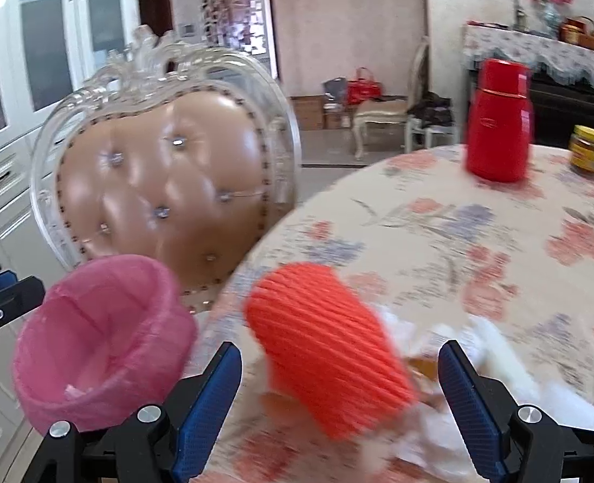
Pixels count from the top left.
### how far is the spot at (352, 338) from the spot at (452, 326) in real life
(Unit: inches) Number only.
6.4

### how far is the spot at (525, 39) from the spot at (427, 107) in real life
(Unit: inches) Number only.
36.2

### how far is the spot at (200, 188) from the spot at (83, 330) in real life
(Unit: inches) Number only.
12.1

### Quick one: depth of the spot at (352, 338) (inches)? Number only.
7.1

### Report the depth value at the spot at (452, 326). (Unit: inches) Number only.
11.4

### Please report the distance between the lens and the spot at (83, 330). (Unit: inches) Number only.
16.1

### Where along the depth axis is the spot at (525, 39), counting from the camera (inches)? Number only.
61.1

